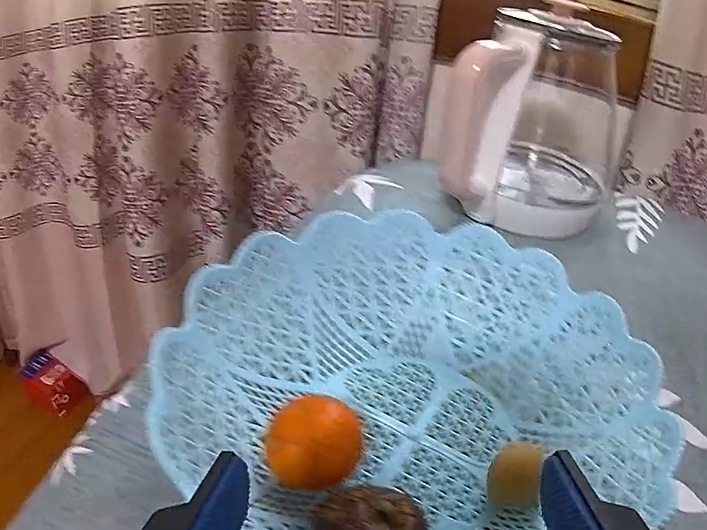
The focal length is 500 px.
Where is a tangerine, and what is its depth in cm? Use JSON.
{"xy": [313, 442], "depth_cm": 18.0}
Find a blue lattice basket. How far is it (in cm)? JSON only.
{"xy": [315, 304], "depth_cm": 25.5}
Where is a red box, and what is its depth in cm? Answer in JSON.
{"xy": [52, 385], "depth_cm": 103.2}
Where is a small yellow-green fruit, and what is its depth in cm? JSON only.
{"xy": [514, 472], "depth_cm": 19.0}
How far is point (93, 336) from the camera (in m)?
1.007
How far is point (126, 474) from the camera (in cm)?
18.8
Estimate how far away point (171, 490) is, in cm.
18.4
